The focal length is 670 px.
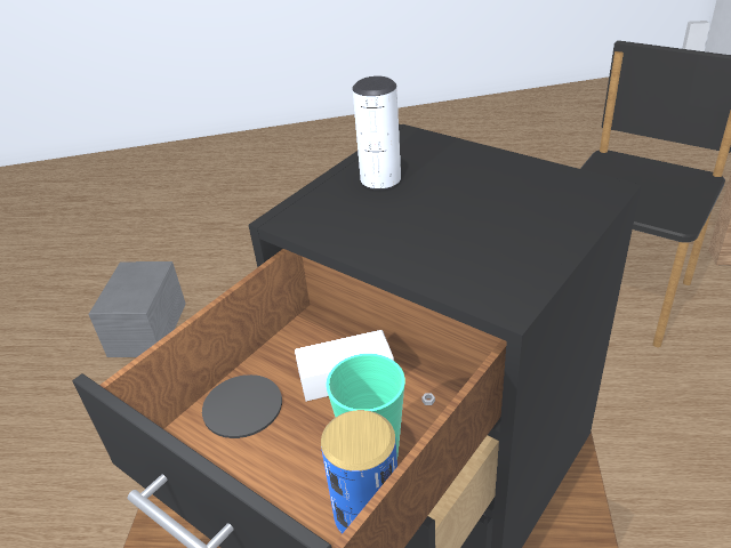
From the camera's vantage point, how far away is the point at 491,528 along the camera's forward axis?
0.887 metres

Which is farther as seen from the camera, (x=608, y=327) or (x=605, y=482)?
(x=605, y=482)

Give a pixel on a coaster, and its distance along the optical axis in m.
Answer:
(241, 407), 0.782 m

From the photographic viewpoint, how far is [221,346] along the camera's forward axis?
0.803 m

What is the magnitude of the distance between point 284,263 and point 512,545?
48.8 cm

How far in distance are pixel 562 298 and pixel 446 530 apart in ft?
0.918

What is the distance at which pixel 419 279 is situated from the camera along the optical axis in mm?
712

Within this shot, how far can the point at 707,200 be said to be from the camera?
2.111 m

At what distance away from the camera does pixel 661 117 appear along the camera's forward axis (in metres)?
2.223

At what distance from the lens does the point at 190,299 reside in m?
2.646

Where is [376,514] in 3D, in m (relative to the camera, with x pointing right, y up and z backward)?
(0.009, -0.199, -0.555)

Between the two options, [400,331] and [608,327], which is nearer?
[400,331]

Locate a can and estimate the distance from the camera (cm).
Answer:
(356,461), 56.8 cm

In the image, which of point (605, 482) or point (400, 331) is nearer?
point (400, 331)

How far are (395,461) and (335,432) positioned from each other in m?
0.061

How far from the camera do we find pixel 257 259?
0.850 meters

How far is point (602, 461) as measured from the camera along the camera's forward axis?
6.298 feet

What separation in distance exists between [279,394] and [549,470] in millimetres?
416

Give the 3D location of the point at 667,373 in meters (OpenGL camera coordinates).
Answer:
(0.974, -0.322, -2.162)
